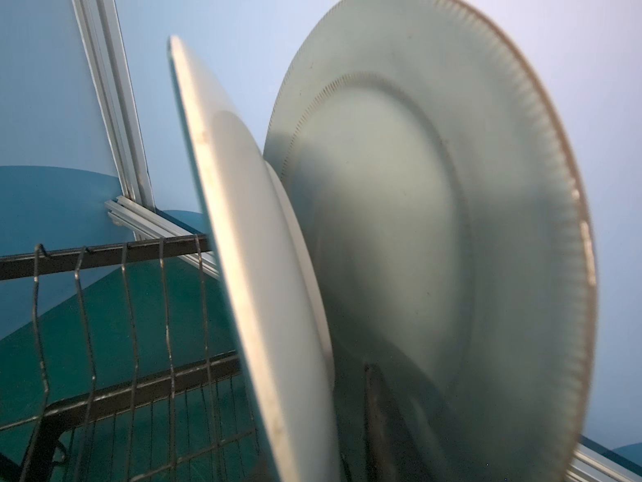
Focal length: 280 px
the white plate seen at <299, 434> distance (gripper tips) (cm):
4.8
